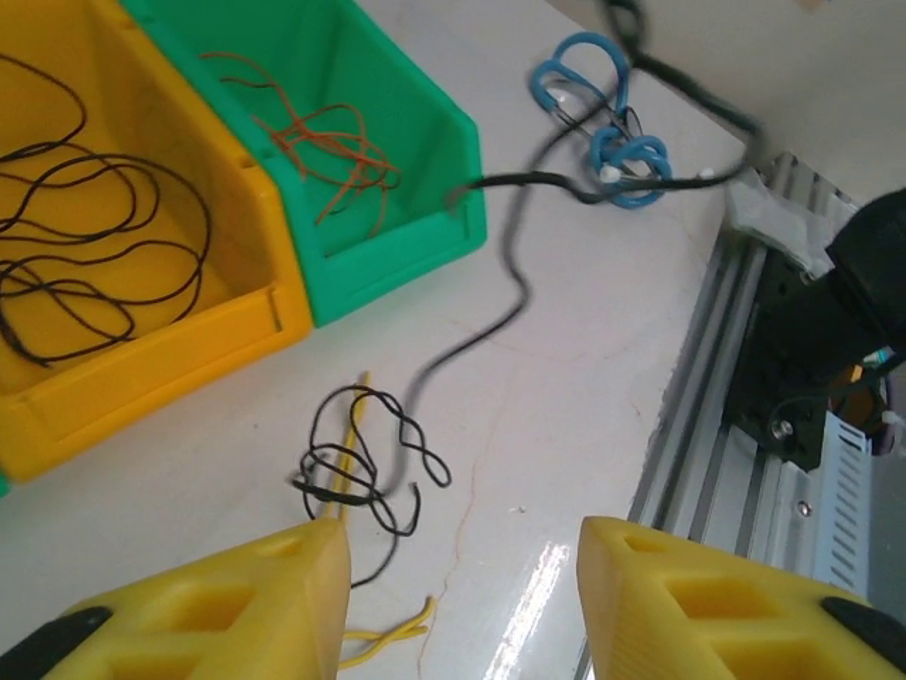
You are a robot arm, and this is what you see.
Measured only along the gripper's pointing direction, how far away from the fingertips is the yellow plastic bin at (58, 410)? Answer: 8.6 centimetres
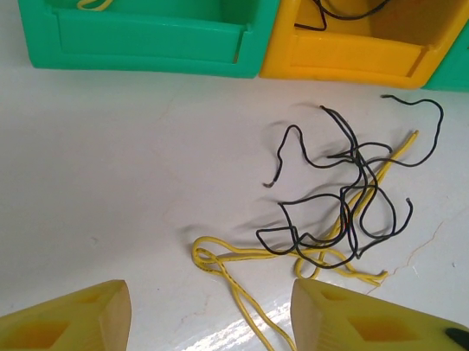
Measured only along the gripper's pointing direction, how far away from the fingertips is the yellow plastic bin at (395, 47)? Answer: 14.9 centimetres
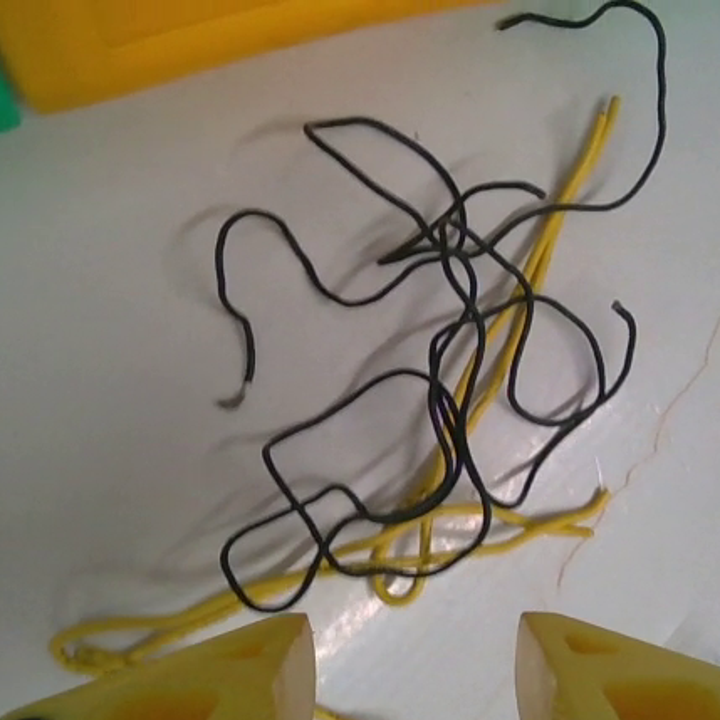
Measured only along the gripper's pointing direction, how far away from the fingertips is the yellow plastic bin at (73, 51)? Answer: 5.3 centimetres
